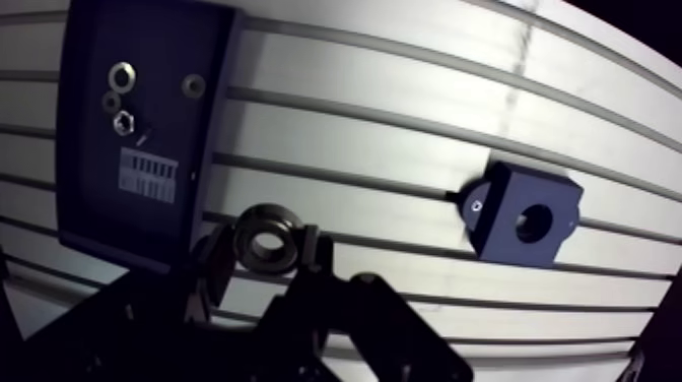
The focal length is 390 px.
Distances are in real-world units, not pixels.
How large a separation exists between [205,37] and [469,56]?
18.2cm

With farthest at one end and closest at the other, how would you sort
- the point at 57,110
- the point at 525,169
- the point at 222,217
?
the point at 222,217 → the point at 525,169 → the point at 57,110

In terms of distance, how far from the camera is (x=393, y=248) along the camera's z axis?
0.316 m

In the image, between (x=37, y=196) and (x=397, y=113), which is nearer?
(x=397, y=113)

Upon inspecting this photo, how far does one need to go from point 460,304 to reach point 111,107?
1.124 ft

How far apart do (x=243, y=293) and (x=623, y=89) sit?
0.378 metres

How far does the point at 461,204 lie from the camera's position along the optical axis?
28.9 cm

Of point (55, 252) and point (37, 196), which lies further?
point (55, 252)

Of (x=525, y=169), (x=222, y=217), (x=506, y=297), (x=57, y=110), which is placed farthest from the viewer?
(x=506, y=297)

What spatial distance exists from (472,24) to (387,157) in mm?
115

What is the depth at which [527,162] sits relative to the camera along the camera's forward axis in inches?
11.13

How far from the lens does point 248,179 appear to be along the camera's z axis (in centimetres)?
28.5

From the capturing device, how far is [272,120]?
0.266 meters

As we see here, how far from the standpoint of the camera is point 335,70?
252mm

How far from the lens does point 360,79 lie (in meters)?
0.256

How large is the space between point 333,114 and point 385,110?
3.6 cm

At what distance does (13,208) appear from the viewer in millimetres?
289

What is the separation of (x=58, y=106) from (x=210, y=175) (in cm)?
13.2

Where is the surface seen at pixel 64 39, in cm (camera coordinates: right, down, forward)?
(-18.8, -11.2, 20.3)

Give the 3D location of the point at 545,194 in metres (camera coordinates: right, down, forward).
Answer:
(0.160, -0.005, 0.268)

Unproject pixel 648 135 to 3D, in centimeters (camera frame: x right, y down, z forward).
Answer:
(29.6, -6.3, 27.8)

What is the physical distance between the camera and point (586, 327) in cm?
36.7
